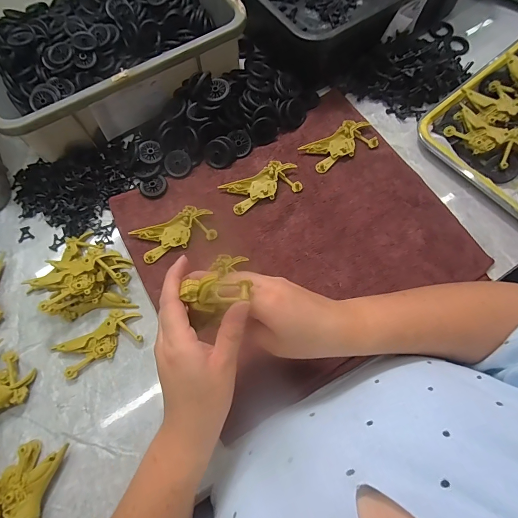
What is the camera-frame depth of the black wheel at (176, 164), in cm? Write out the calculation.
Edges: (177, 149), (177, 178)
True span across the view ≈ 4.1 cm
Apparent span = 178 − 149 = 29 px
Focal length ≈ 330 px
Depth = focal length × true span / apparent span = 330 × 4.1 / 29 = 46.7 cm
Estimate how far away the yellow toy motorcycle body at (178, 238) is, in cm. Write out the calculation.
Edges: (140, 239), (211, 211)
True span across the view ≈ 10.0 cm
Apparent span = √((211 − 140)² + (239 − 211)²) = 76 px
Depth = focal length × true span / apparent span = 330 × 10.0 / 76 = 43.4 cm
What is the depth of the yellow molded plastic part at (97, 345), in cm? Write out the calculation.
Edges: (63, 353), (138, 312)
True span across the view ≈ 10.1 cm
Apparent span = √((138 − 63)² + (353 − 312)²) = 85 px
Depth = focal length × true span / apparent span = 330 × 10.1 / 85 = 39.2 cm
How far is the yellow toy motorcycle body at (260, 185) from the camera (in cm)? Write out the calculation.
Edges: (227, 193), (296, 165)
True span across the view ≈ 10.1 cm
Apparent span = √((296 − 227)² + (193 − 165)²) = 74 px
Depth = focal length × true span / apparent span = 330 × 10.1 / 74 = 45.0 cm
